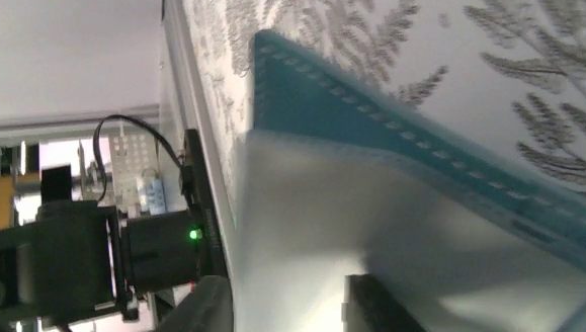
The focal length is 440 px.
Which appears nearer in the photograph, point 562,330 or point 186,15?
point 562,330

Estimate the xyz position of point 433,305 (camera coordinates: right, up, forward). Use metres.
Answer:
(0.029, -0.029, 0.091)

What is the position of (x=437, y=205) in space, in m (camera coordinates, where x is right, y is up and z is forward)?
(0.028, -0.008, 0.085)

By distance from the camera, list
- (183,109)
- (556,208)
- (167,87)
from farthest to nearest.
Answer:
1. (167,87)
2. (183,109)
3. (556,208)

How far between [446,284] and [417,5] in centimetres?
6.2

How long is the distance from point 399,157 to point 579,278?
0.035m

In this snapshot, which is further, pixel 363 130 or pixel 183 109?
pixel 183 109

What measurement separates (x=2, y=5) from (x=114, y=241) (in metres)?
0.323

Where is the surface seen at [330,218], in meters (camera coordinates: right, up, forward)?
(0.008, -0.011, 0.097)

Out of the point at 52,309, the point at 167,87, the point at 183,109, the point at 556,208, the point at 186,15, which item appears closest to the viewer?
the point at 556,208

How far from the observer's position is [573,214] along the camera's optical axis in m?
0.070

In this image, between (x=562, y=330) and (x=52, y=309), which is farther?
(x=52, y=309)

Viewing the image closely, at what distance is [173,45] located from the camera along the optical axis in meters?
0.473

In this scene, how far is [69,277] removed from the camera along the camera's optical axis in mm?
299

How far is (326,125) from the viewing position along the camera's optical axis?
0.089 meters

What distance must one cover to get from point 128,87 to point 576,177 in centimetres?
64.9

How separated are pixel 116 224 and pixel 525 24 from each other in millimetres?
323

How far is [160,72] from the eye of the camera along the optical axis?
61.7 cm

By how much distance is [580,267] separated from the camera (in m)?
0.069

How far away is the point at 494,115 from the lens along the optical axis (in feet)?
0.274

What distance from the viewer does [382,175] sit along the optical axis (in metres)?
0.088

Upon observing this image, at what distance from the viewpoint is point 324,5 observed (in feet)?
0.463

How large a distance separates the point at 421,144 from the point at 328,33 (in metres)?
0.071
